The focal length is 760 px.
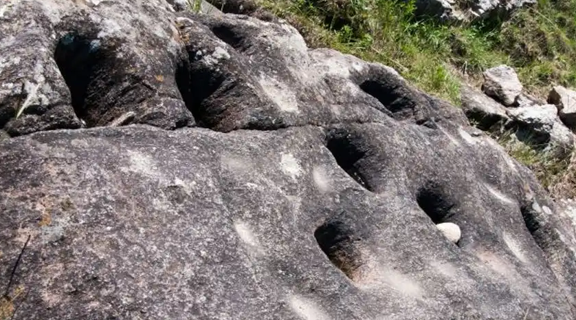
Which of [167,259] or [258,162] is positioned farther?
[258,162]

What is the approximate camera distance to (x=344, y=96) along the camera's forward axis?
450 centimetres

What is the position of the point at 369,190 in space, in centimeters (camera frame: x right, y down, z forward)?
(43, 16, 403)

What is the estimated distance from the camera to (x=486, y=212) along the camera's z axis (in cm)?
460

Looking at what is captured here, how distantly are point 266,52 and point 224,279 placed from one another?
1.72m

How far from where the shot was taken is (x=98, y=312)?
8.31 ft

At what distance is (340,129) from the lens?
4.23 meters

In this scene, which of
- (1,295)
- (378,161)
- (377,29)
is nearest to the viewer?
(1,295)

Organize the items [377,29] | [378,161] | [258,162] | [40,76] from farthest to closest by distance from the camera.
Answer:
[377,29] > [378,161] > [258,162] > [40,76]

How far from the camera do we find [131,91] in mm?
3324

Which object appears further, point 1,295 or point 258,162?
point 258,162

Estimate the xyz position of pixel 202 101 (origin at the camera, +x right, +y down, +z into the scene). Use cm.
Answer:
(-43, -29, 383)

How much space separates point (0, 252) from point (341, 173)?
1839 mm

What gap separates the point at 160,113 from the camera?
330cm

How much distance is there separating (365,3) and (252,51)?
3.34m

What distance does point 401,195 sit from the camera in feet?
13.3

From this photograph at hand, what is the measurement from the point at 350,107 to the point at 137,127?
1619 millimetres

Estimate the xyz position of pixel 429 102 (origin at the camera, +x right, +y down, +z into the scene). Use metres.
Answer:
(0.98, -0.39, 5.27)

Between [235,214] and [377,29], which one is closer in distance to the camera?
[235,214]

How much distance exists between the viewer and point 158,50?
3517 millimetres

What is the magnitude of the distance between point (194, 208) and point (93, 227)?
0.45m

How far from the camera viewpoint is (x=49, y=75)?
2972 mm

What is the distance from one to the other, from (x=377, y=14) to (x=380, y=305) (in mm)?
4462
